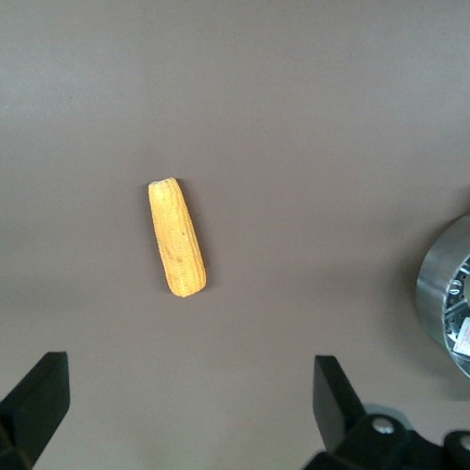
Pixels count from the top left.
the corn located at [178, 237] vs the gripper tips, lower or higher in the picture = higher
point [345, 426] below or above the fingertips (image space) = below
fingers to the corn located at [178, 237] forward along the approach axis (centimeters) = 35.7
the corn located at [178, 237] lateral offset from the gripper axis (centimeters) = left: 4.1
